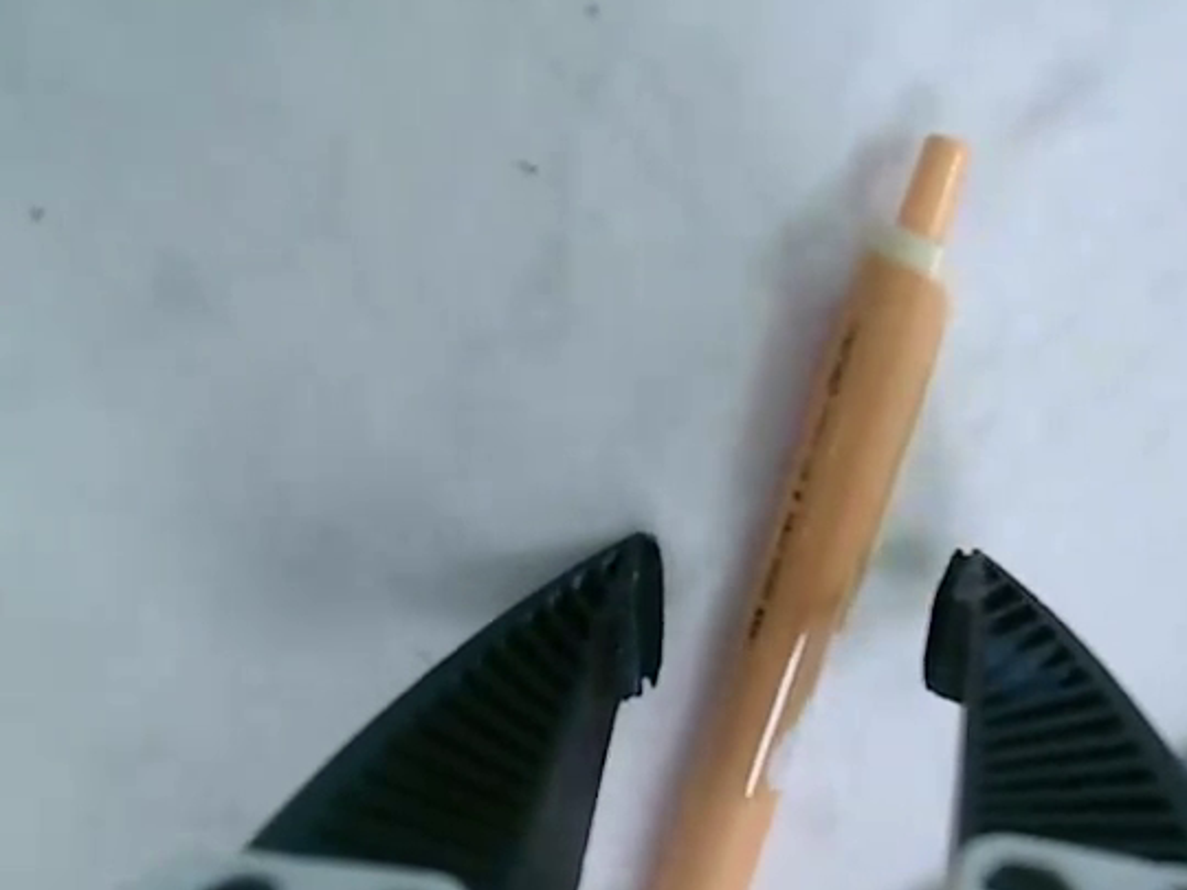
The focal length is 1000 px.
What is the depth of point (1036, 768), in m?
0.090
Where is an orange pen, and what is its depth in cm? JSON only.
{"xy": [847, 425], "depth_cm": 14.2}
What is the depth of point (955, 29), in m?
0.129
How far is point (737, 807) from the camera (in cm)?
16.6
